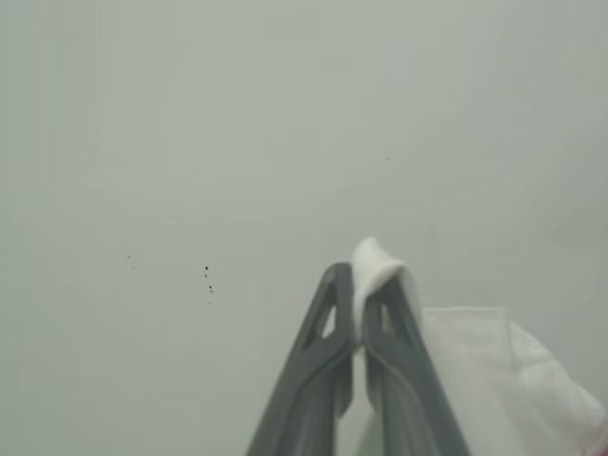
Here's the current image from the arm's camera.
Measured from the camera, point (0, 296) is 22.1 inches away.
The pale wall at (62, 108) sits 24.7 inches from the camera.
The 3D distance between point (570, 47) and the pale wall at (62, 108) comes to 32.8 inches.
The distance from point (165, 445) to point (267, 153) is 15.5 inches.
The depth of point (267, 153) is 26.4 inches.
